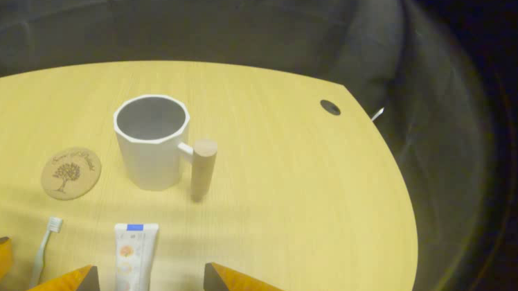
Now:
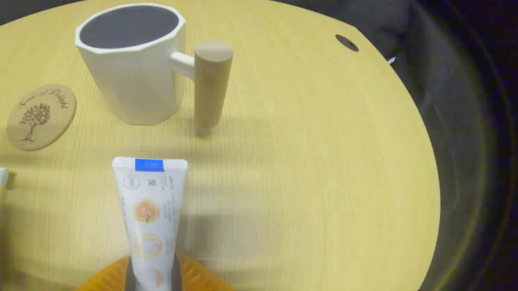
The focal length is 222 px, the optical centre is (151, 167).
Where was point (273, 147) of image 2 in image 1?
[250, 208]
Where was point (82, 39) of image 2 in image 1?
[118, 125]
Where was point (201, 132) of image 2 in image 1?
[195, 198]
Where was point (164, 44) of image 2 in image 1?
[174, 139]
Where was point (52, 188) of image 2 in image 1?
[79, 231]
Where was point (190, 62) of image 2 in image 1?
[189, 151]
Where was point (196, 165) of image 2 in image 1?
[189, 223]
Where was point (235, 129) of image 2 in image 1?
[220, 195]
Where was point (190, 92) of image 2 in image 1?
[189, 170]
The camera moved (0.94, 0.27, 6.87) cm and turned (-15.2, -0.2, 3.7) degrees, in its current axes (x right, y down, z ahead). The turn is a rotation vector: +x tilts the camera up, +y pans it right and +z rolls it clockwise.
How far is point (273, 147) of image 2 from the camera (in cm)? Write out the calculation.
In image 1: (250, 208)
Lens distortion: too large to triangulate
Depth by eye ≈ 17.8 cm
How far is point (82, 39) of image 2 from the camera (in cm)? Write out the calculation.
In image 1: (118, 125)
Lens distortion: too large to triangulate
Depth by eye ≈ 12.2 cm
